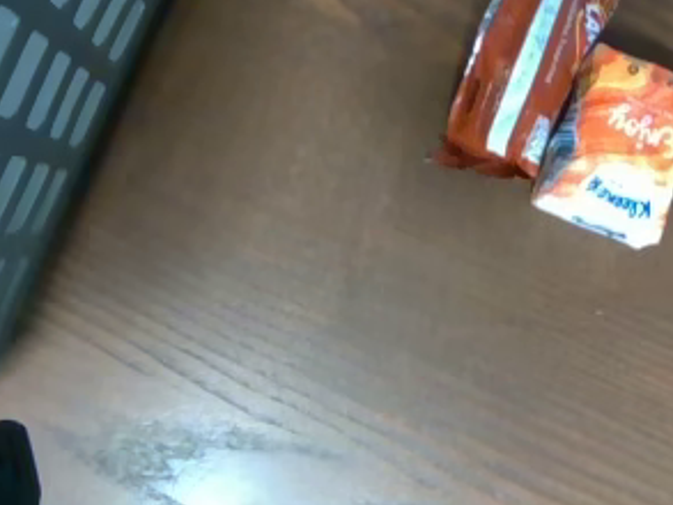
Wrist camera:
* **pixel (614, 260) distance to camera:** 32.9cm.
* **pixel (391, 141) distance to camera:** 33.6cm.
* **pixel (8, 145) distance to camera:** 23.4cm.
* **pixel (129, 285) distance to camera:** 34.0cm.
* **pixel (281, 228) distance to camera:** 33.7cm.
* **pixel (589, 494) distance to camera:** 32.7cm.
